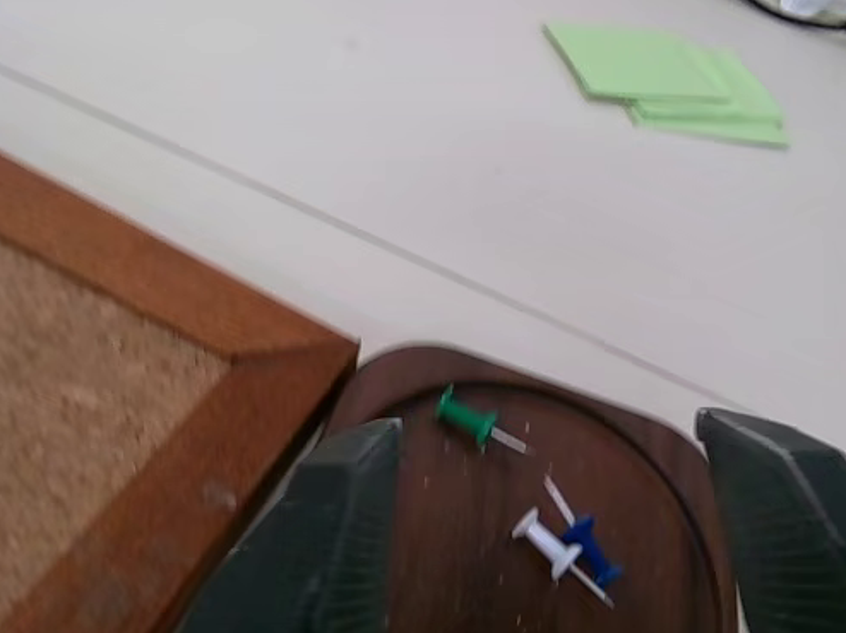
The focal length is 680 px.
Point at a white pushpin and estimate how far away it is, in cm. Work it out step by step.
Pixel: (560, 555)
Opposite edges: (522, 518), (610, 606)
Size in the image = √((610 − 522)² + (606 − 518)²) = 124 px
True size ≈ 2.5 cm
Depth = focal length × true size / size in the image = 680 × 2.5 / 124 = 13.7 cm
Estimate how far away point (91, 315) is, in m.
0.139
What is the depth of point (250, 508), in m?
0.124
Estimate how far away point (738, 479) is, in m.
0.090
